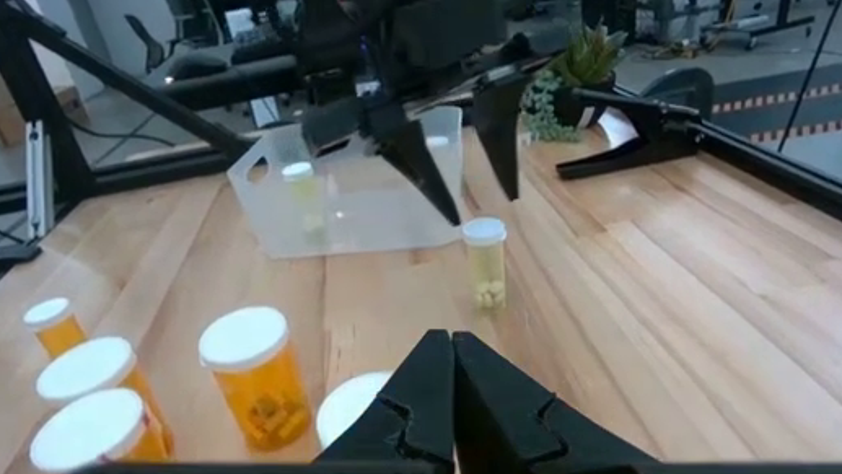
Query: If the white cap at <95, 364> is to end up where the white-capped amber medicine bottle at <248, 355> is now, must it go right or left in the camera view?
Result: Right
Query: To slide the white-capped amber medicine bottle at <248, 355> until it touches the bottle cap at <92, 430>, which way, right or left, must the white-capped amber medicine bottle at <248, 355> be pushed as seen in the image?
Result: Left
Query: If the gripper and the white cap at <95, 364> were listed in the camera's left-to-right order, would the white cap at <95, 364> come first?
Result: Yes
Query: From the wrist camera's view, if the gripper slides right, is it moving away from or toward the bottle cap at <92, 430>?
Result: Away from
